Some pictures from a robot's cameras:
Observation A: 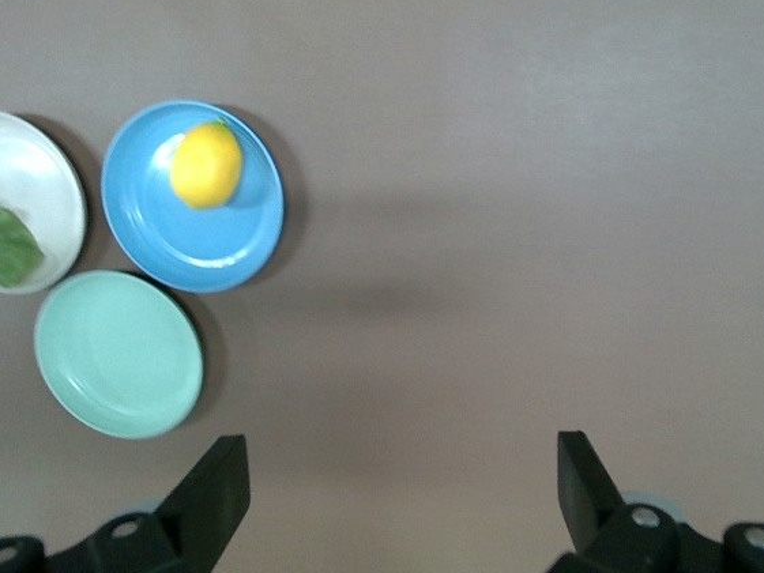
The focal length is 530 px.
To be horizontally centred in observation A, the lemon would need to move right.
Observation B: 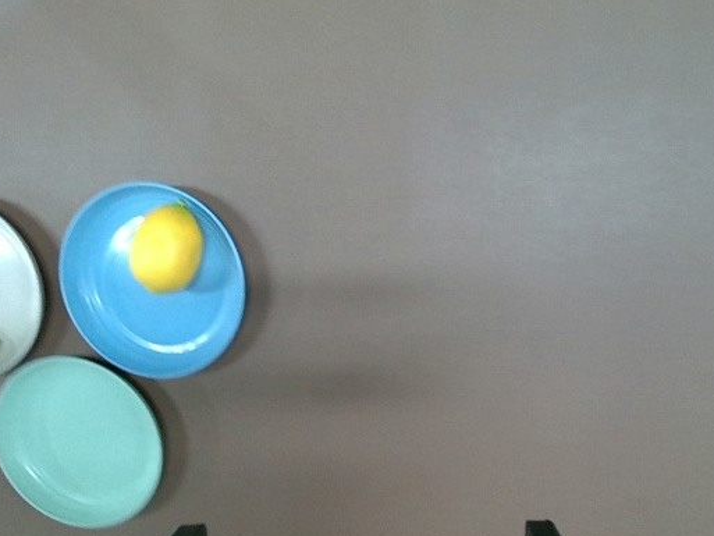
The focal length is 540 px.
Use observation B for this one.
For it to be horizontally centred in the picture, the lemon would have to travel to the right.
